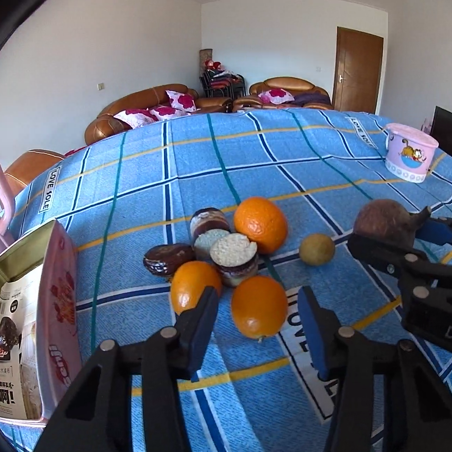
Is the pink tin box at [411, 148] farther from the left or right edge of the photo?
left

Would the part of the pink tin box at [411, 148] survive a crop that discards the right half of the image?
no

